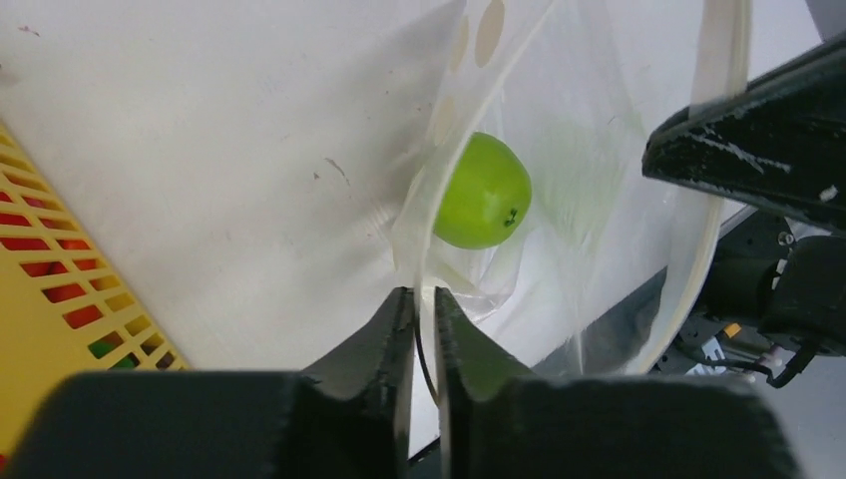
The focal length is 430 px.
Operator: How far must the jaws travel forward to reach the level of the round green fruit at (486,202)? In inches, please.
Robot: about 4.2 inches
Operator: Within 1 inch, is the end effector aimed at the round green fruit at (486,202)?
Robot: no
